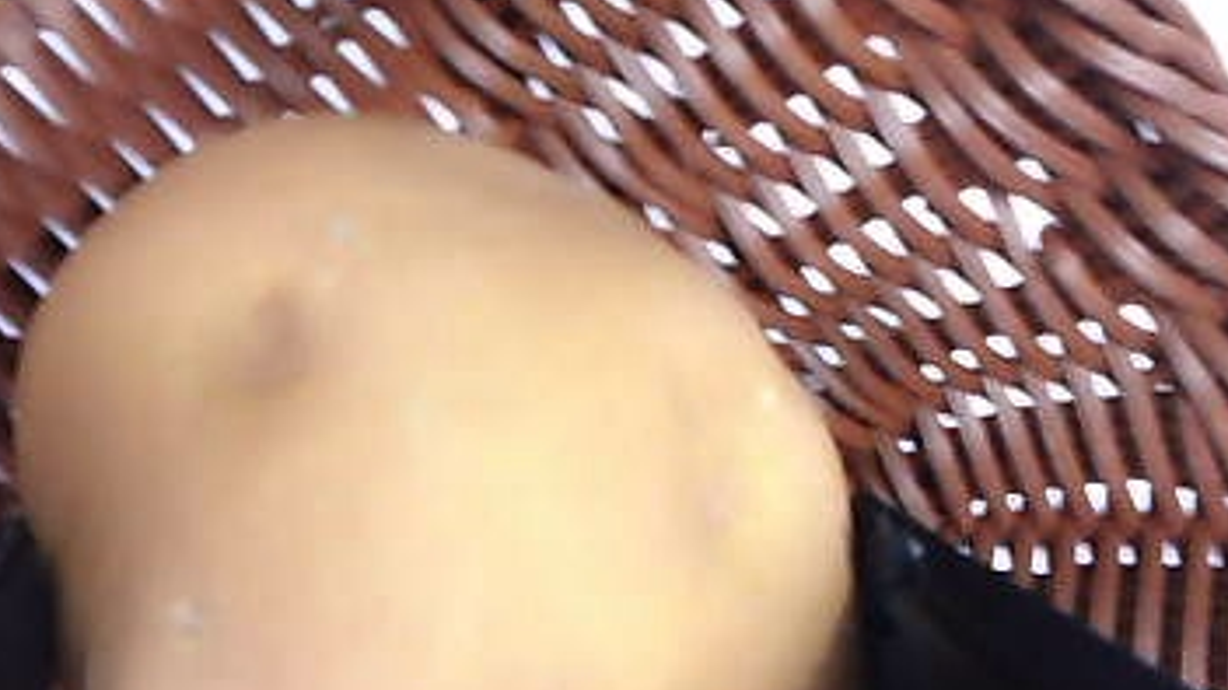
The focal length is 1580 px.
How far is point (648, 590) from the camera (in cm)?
10.9
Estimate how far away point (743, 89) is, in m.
0.197
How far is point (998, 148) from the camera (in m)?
0.192
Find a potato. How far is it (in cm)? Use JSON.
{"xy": [439, 502], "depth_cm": 10.6}
